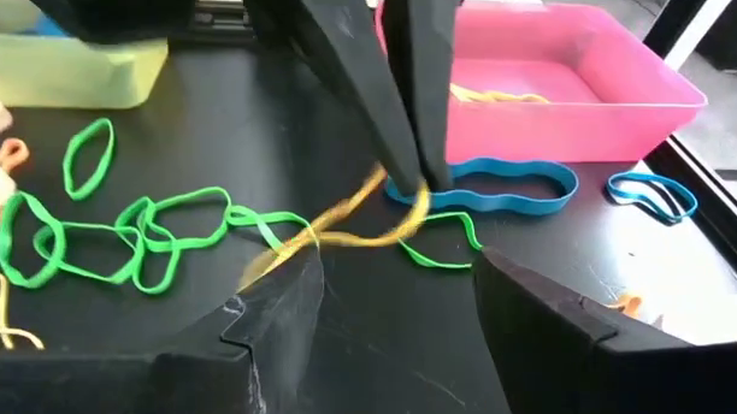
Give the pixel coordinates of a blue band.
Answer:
[489, 185]

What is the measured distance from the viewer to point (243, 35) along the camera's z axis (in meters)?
0.425

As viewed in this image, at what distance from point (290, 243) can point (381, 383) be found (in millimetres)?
105

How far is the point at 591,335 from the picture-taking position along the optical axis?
0.202ft

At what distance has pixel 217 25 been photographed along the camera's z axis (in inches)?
16.51

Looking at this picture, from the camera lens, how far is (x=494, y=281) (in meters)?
0.090

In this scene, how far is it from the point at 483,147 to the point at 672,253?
6.37 inches

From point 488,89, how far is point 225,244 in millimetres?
309

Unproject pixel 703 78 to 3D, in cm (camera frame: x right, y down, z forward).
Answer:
(201.0, -76.7, 231.8)

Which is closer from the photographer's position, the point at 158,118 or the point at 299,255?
the point at 299,255

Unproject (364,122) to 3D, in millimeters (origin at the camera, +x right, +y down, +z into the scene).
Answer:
(-1, -22, 100)

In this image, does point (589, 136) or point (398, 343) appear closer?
point (398, 343)

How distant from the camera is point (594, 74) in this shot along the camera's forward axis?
0.425 m

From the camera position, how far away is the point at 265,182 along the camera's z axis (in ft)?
0.980

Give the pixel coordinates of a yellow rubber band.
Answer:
(346, 229)

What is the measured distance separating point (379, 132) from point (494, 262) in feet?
0.135

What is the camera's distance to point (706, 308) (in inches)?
6.63

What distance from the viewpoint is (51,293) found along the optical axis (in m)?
0.224

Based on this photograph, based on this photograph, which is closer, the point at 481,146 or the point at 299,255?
the point at 299,255
